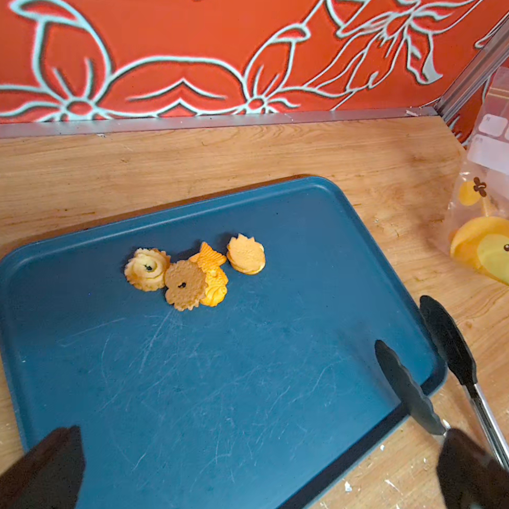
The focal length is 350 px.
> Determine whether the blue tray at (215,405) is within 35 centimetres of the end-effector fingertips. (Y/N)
Y
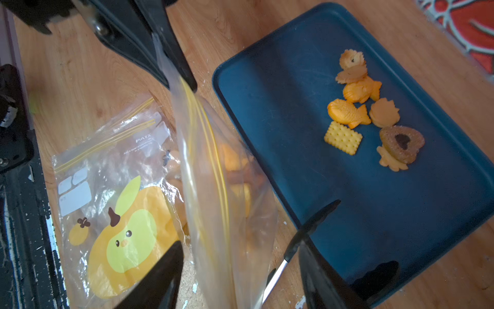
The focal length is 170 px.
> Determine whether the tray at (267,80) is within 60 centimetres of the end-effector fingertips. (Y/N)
Y
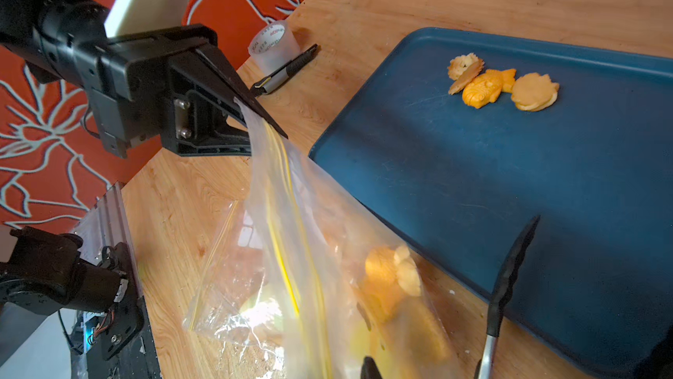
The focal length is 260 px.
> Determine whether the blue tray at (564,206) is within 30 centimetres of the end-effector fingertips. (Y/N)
Y
